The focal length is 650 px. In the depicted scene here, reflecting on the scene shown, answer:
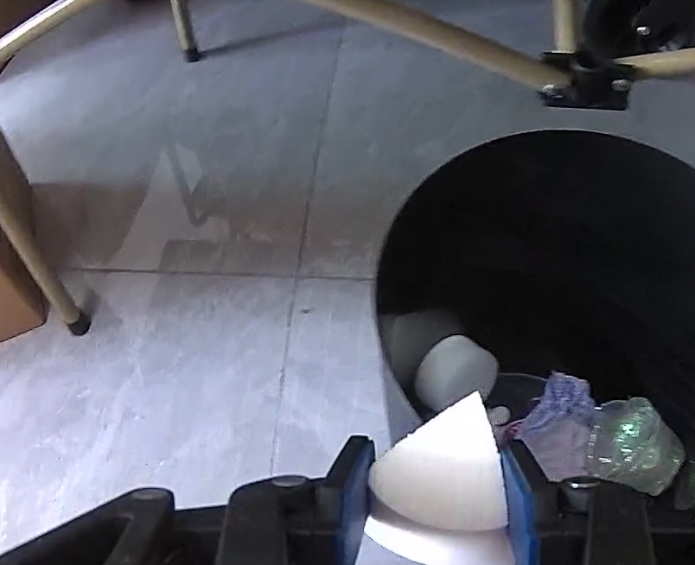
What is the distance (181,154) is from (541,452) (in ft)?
1.733

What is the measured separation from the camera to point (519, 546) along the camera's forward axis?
0.340 feet

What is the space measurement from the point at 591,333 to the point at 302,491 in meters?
0.409

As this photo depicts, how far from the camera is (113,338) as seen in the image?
1.971 feet

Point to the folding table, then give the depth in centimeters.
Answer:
[357, 3], 28.2 centimeters

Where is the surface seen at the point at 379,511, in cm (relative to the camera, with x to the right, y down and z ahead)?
(0.6, 4.8, 12.9)

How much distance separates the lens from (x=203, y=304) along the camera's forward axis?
0.616m

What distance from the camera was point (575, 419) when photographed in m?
0.442

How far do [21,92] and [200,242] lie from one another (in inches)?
17.49

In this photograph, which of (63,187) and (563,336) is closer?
(563,336)

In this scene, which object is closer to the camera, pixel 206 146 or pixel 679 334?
pixel 679 334

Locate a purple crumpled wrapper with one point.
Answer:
[559,415]

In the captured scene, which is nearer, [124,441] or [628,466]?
[628,466]

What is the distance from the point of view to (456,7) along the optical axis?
87.2cm

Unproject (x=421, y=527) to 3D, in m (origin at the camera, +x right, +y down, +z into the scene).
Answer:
(0.014, 0.050, 0.125)

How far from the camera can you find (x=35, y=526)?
0.499 meters

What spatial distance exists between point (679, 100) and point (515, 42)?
0.777 feet

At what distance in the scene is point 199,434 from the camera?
0.542 meters

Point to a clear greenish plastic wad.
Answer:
(632, 439)

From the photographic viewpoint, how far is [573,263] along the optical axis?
0.416 metres
